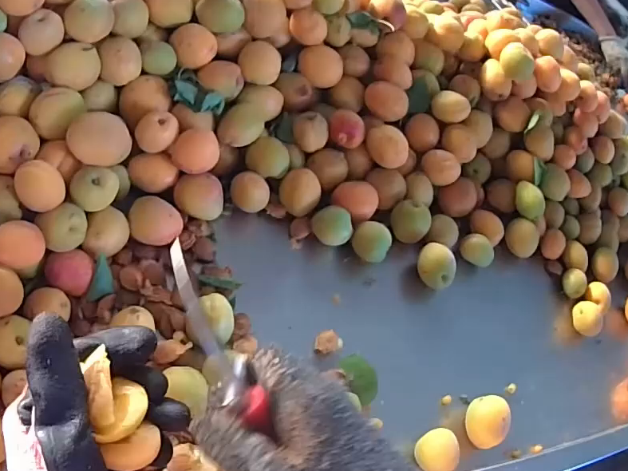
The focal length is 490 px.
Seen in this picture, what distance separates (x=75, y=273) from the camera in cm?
38.5

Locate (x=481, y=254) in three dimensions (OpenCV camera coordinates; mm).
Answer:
(205, 15, 571)

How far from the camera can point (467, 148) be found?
23.12 inches

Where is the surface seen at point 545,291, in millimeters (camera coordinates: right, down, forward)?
(324, 59, 621)

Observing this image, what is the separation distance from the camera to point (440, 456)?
0.396 m

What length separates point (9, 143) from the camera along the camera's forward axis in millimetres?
350

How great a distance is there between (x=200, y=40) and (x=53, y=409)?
0.396m

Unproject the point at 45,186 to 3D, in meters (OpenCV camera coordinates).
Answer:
(-0.213, -0.046, 0.355)

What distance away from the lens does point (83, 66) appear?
39.5 centimetres

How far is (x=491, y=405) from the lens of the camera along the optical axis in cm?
44.4

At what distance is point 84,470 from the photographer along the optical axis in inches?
7.39

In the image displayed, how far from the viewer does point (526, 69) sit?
58.9cm

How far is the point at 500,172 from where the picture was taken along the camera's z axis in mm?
646
